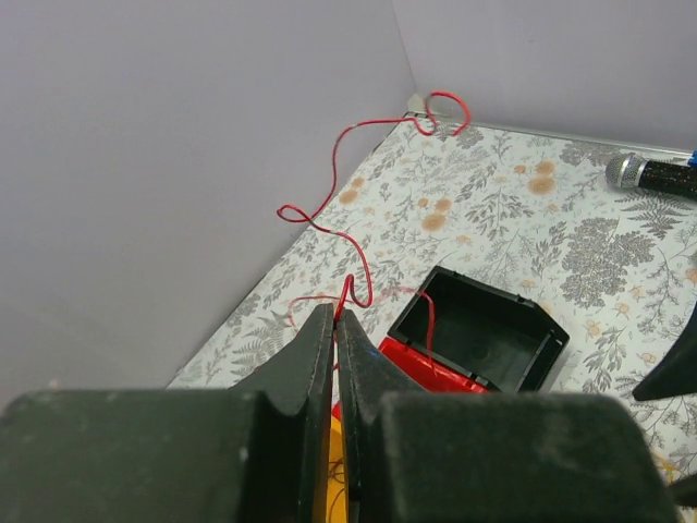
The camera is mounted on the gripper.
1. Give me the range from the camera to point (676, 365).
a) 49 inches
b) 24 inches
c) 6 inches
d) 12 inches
d
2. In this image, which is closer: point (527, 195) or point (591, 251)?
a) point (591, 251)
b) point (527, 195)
a
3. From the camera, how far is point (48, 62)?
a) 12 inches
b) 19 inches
b
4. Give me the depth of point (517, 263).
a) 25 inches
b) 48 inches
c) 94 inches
a
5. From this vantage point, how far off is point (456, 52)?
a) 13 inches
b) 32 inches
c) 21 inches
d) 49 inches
b
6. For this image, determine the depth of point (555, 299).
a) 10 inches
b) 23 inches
b
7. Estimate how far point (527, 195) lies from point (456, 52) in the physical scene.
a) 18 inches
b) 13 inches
b
